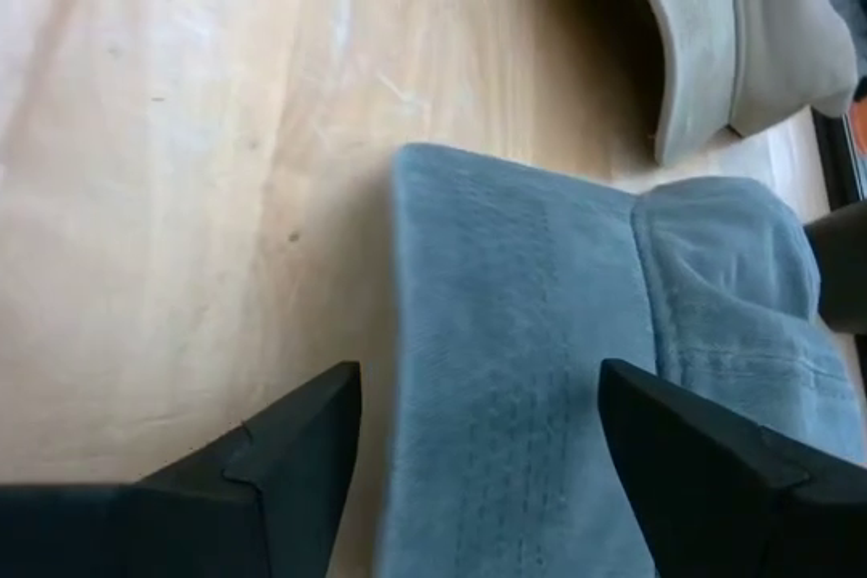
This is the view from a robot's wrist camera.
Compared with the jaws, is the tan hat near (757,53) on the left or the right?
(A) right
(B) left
A
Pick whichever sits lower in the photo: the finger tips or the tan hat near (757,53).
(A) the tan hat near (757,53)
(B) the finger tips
B
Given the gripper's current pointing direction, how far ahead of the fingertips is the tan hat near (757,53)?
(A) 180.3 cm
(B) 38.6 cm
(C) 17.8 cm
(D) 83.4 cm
C
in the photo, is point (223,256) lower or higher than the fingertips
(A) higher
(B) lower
A
